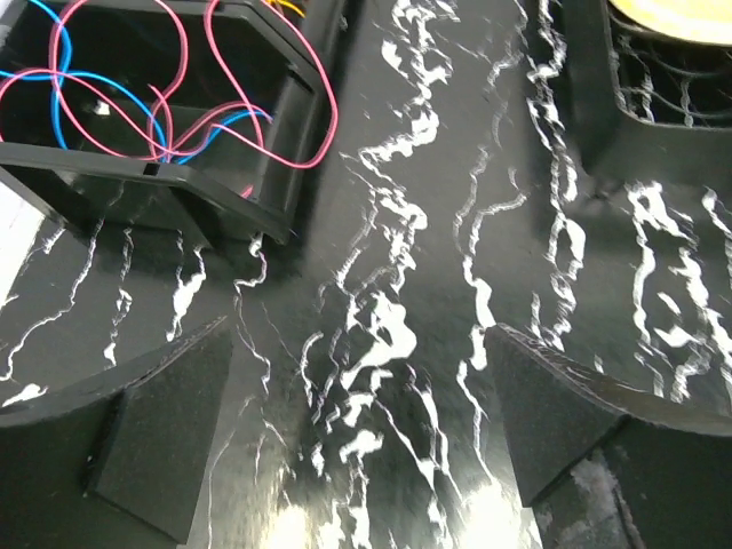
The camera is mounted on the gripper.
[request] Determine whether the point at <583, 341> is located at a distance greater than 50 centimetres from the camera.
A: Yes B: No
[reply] B
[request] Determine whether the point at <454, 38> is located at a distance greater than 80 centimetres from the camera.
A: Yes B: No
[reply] B
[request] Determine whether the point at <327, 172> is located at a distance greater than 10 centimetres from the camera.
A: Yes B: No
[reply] A
